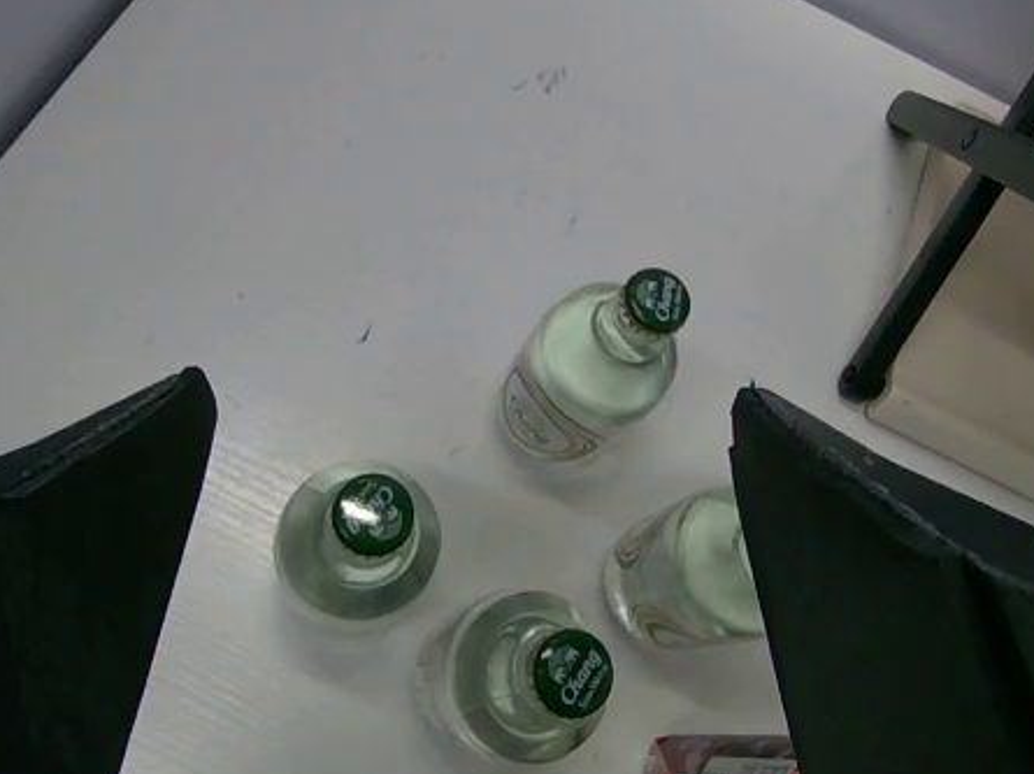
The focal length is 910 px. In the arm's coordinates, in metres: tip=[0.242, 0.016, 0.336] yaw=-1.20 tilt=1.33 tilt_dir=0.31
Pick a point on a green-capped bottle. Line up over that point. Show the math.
Green-capped bottle: at (356, 549)
Spot straight below the gripper: (364, 557)
Gap right in the image ≈ -0.003 m
Gap up in the image ≈ 0.002 m
Image right, in the arm's axes = (cos(yaw), sin(yaw)) = (cos(-1.20), sin(-1.20)) = (0.362, -0.932)
Image up, in the arm's axes = (-sin(yaw), cos(yaw)) = (0.932, 0.362)
Move = gap right * image right + gap up * image up = -0.003 * (0.362, -0.932) + 0.002 * (0.932, 0.362) = (0.001, 0.004) m
Target = tip + move = (0.242, 0.016) + (0.001, 0.004) = (0.243, 0.020) m
Distance to move = sqrt(0.001^2 + 0.004^2) = 0.004 m
Lined up to begin with (within 0.02 m)? 0.004 < 0.02, so yes
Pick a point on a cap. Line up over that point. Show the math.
Cap: at (572, 665)
Spot straight below the gripper: (364, 557)
Gap right in the image ≈ 0.068 m
Gap up in the image ≈ -0.031 m
Image right, in the arm's axes = (cos(yaw), sin(yaw)) = (cos(-1.20), sin(-1.20)) = (0.362, -0.932)
Image up, in the arm's axes = (-sin(yaw), cos(yaw)) = (0.932, 0.362)
Move = gap right * image right + gap up * image up = 0.068 * (0.362, -0.932) + (-0.031) * (0.932, 0.362) = (-0.004, -0.075) m
Target = tip + move = (0.242, 0.016) + (-0.004, -0.075) = (0.238, -0.059) m
Distance to move = sqrt((-0.004)^2 + (-0.075)^2) = 0.075 m
Lined up to begin with (within 0.02 m)? 0.075 >= 0.02, so no
